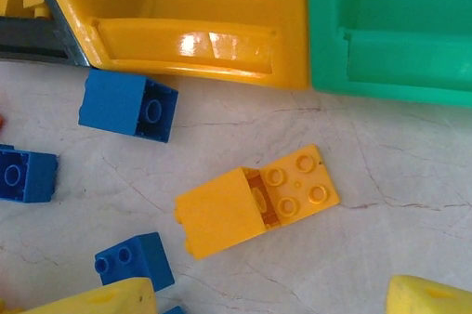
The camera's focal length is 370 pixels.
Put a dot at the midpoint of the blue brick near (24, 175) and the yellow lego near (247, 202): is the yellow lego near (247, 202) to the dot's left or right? Right
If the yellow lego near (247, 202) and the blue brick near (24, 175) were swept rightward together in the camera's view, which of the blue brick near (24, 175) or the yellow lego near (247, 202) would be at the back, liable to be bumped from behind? The blue brick
